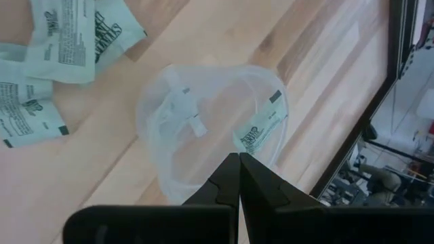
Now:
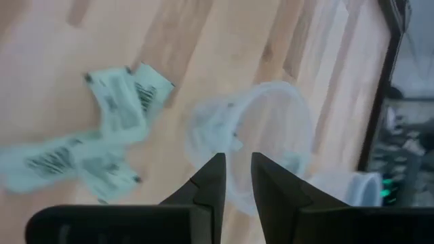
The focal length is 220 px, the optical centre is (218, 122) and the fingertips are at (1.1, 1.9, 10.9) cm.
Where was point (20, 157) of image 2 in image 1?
out of view
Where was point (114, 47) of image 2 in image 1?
out of view
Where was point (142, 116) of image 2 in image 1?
[93, 56]
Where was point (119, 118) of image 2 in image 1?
[58, 46]
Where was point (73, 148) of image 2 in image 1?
out of view
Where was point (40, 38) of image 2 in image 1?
out of view
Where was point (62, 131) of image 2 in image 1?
out of view
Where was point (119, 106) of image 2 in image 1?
[62, 30]
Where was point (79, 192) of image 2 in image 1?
out of view
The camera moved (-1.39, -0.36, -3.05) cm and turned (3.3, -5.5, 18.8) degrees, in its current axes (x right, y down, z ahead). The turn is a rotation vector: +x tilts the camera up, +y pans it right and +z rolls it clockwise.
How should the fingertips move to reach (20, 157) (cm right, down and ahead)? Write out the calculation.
Match in image 1: out of view, so can't triangulate
Depth by eye ≈ 14.5 cm
Right of the camera ≈ -13.2 cm
Down from the camera ≈ 2.3 cm
Offset = (right, down, depth) - fingertips = (-13.2, 2.3, 14.5) - (1.1, 1.9, 10.9) = (-14.3, 0.4, 3.6) cm
Between the fingers? no
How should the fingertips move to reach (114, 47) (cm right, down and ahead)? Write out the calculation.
Match in image 1: out of view, so can't triangulate
Depth by eye ≈ 17.4 cm
Right of the camera = (x - centre x) · depth / focal length = (114 - 218) · 17.4 / 220 = -8.2 cm
Down from the camera = (y - centre y) · depth / focal length = (47 - 122) · 17.4 / 220 = -5.9 cm
Offset = (right, down, depth) - fingertips = (-8.2, -5.9, 17.4) - (1.1, 1.9, 10.9) = (-9.3, -7.8, 6.5) cm
Between the fingers? no
